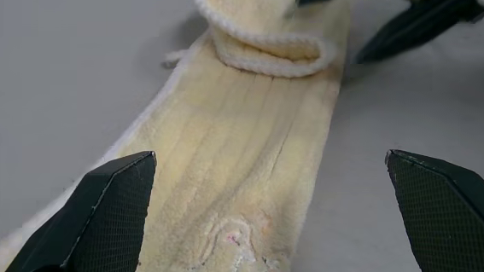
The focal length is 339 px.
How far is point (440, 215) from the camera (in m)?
0.075
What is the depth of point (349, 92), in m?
0.237
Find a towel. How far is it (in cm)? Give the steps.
Pixel: (249, 175)
Edges: (124, 133), (313, 186)
Size in the image = √((313 - 124)² + (186 - 133)²) = 196 px
Actual size ≈ 10.9 cm
Depth = focal length × actual size / size in the image = 339 × 10.9 / 196 = 18.9 cm
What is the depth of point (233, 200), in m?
0.165
